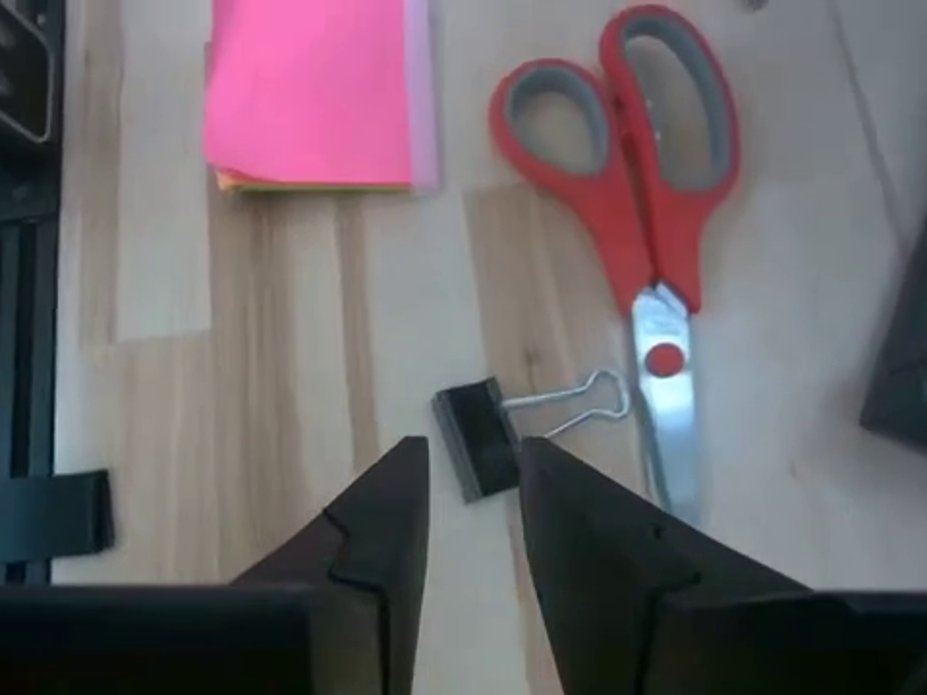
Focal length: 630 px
Sideways and up-down adjustment to point the claw at the scissors at pixel [642, 205] (millimeters)? Reply in plain English.
Answer: In its own frame, the gripper should go toward the scissors at pixel [642, 205] by 62 mm to the right and 29 mm up.
remaining TCP advance to the scissors at pixel [642, 205] (millimeters)? Reply in plain English.
Answer: Depth-wise, along the approach, the scissors at pixel [642, 205] lie in front of the fingers by 110 mm.
